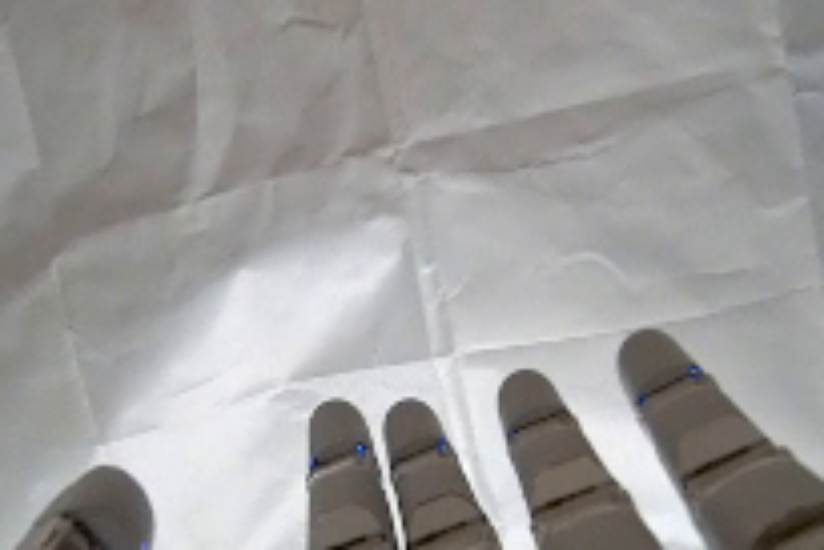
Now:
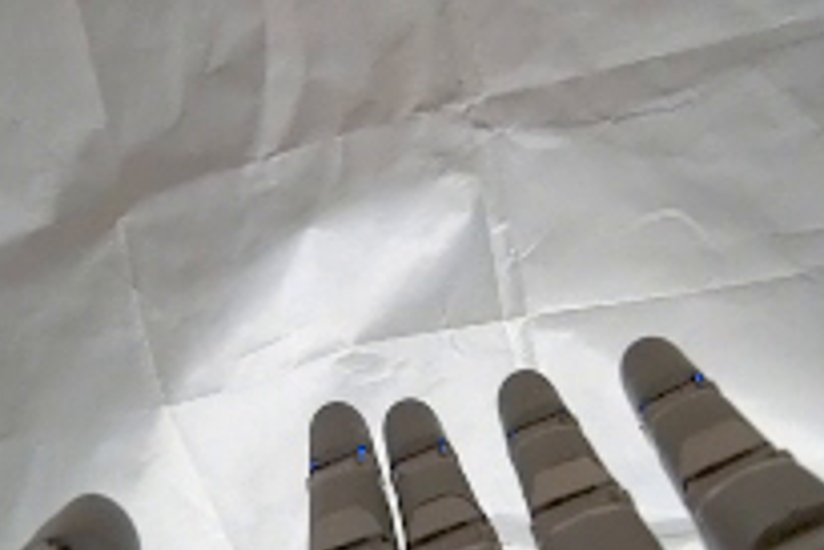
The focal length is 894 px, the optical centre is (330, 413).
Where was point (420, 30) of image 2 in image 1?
[347, 77]
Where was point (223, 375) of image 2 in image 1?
[158, 413]
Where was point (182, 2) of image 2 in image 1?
[114, 46]
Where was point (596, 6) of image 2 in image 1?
[517, 56]
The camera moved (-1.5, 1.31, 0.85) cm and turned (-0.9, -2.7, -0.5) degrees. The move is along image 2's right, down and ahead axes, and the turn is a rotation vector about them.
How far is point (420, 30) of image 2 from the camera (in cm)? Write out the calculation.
Match in image 1: (347, 77)
Lens distortion: small, but non-square pixels can throw off triangulation
Depth ≈ 52.3 cm
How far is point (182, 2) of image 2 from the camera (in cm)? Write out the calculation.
Match in image 1: (114, 46)
Lens distortion: small, but non-square pixels can throw off triangulation
Depth ≈ 55.2 cm
